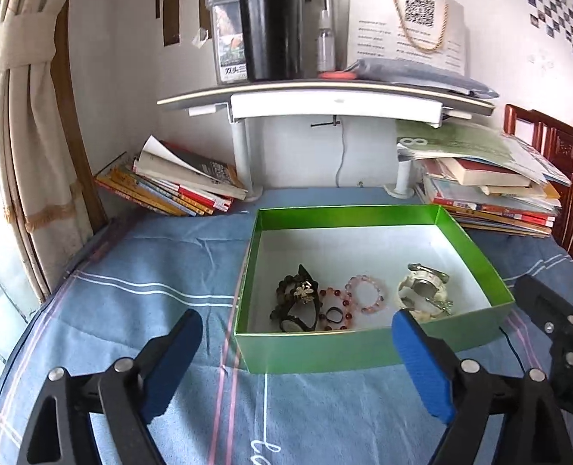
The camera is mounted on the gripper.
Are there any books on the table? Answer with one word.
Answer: Yes
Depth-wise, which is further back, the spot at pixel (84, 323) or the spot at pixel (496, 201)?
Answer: The spot at pixel (496, 201).
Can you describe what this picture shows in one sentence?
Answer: A robot's gripper jaws reach toward an open green box with a white interior holding bracelets and other round accessories, on a table with a blue cloth, with books and a raised shelf behind it.
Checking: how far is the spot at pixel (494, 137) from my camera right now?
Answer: Around 36.0 centimetres.
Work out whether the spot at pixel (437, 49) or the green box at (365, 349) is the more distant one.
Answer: The spot at pixel (437, 49).
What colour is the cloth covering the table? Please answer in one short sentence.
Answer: The cloth is blue.
